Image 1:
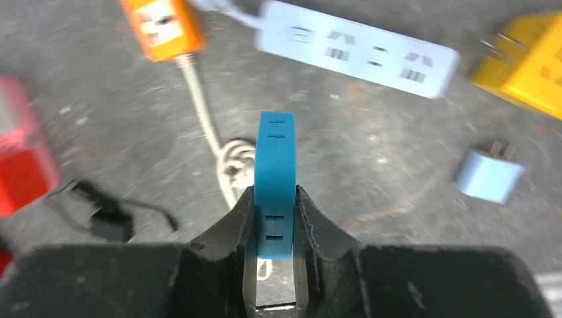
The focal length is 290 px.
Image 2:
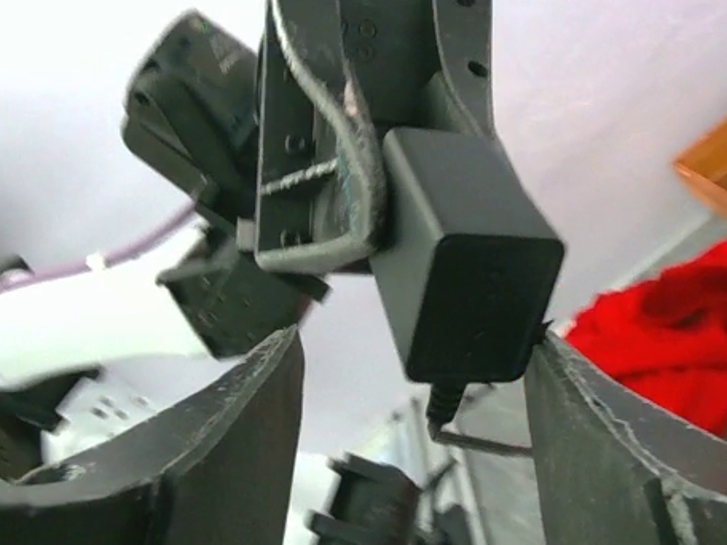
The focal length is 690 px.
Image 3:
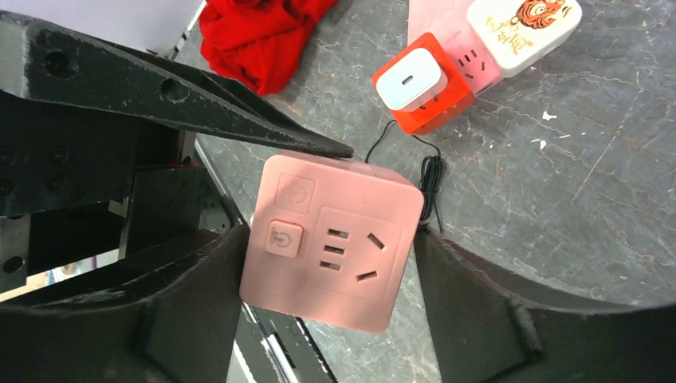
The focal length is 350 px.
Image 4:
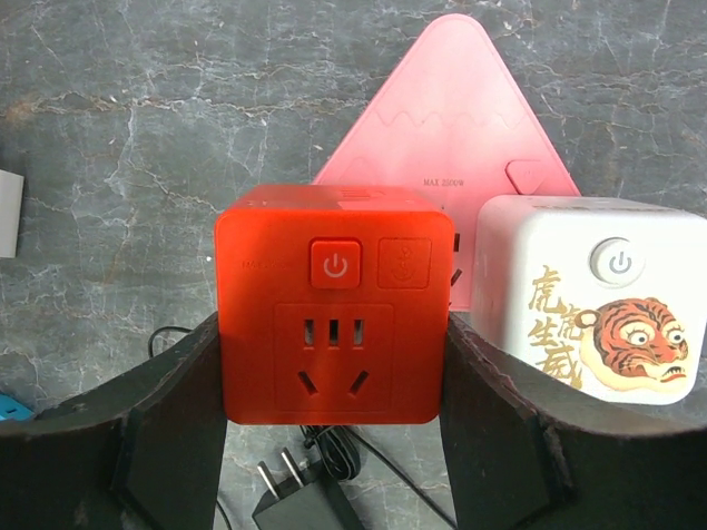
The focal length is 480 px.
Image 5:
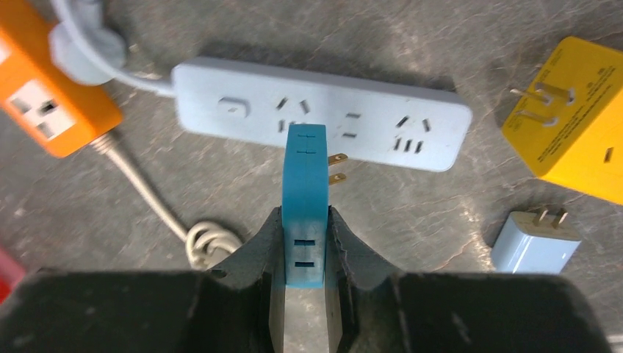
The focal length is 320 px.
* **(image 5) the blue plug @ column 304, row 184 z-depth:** 113 millimetres.
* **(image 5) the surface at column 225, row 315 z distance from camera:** 41 millimetres.
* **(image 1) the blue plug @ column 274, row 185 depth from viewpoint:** 112 millimetres.
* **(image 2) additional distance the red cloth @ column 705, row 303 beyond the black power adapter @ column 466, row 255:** 376 millimetres.
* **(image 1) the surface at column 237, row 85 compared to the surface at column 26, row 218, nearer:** The surface at column 237, row 85.
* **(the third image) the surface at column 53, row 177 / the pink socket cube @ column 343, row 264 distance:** 104 millimetres.
